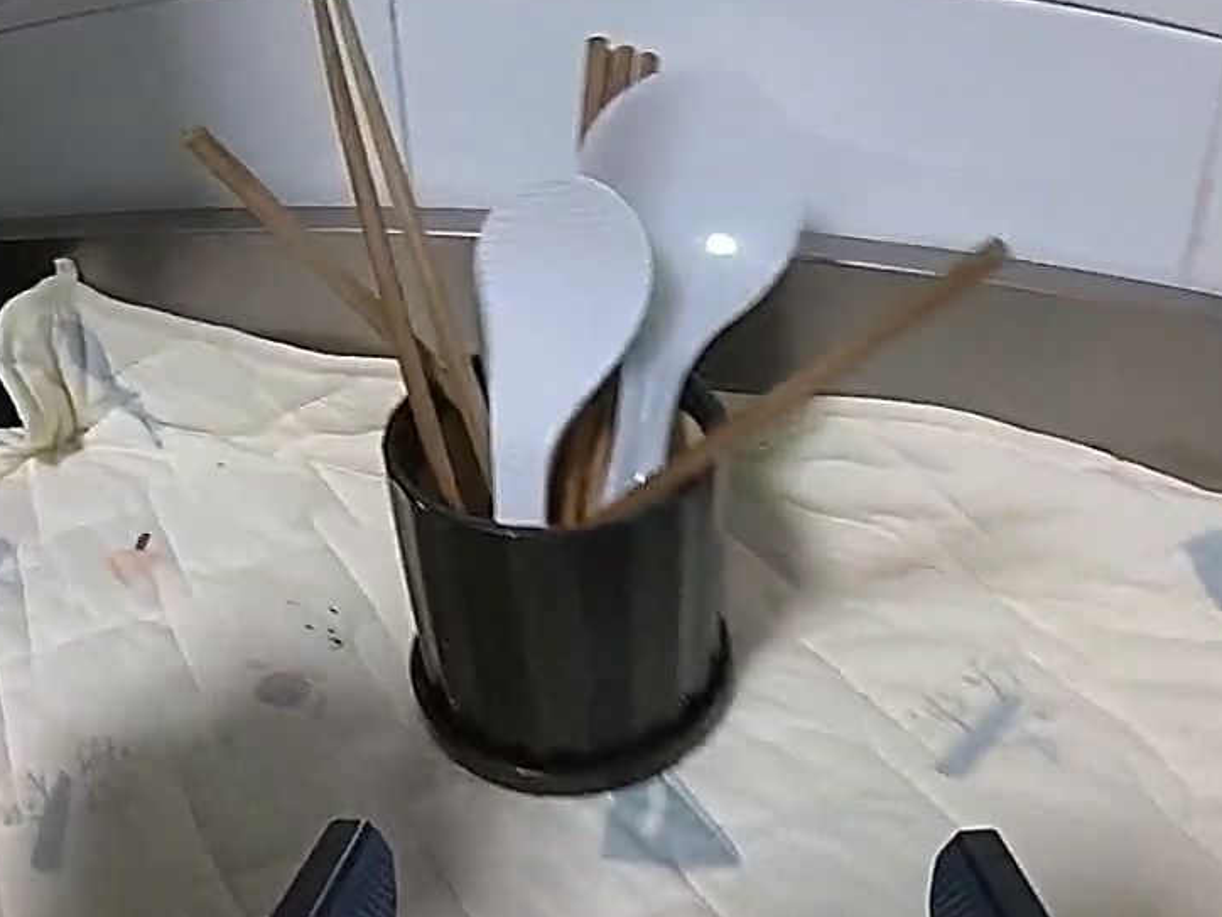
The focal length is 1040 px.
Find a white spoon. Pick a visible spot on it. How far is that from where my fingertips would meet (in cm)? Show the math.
Where the fingertips would meet: pixel (666, 846), depth ≈ 12.9 cm
White spoon: pixel (562, 260), depth ≈ 31.2 cm
Forward = object depth - fingertip depth = 31.2 - 12.9 = 18.3 cm
Right of the fingertips ≈ -3.1 cm
Down from the fingertips ≈ -13.0 cm
Straight-line distance = √(forward² + right² + down²) = √(18.3² + (-3.1)² + (-13.0)²) = 22.7 cm
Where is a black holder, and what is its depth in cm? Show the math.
Pixel: (571, 664)
Edge pixels: (412, 605), (722, 583)
Size in pixels = √((722 - 412)² + (605 - 583)²) = 311 px
Actual size ≈ 9.5 cm
Distance from the camera = focal length × actual size / size in pixels = 1040 × 9.5 / 311 = 31.8 cm
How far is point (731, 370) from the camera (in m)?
0.42
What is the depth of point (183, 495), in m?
0.46
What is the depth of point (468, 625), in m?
0.30
